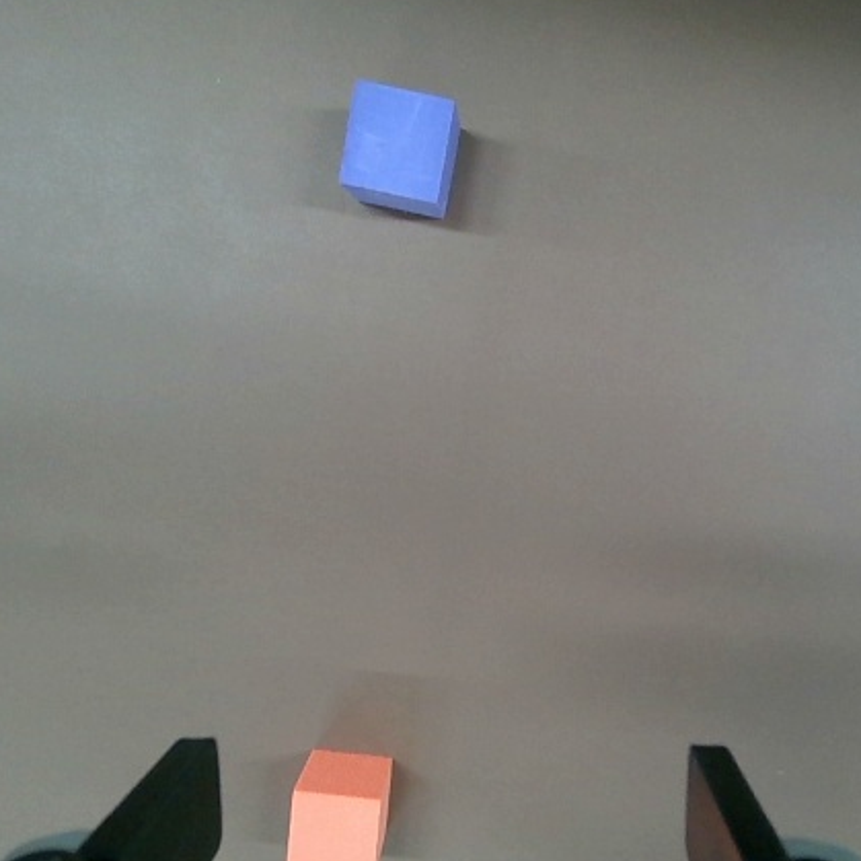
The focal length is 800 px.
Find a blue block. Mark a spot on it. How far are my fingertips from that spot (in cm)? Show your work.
Where the fingertips would meet: at (460, 759), depth ≈ 16.4 cm
Blue block: at (399, 148), depth ≈ 46.7 cm
Ahead = object depth − fingertip depth = 46.7 − 16.4 = 30.3 cm
Right of the fingertips ≈ -5.6 cm
Down from the fingertips ≈ -24.9 cm
Distance = √(ahead² + right² + down²) = √(30.3² + (-5.6)² + (-24.9)²) = 39.6 cm
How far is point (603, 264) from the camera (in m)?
0.536
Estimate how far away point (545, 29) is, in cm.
51.3
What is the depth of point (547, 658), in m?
0.578
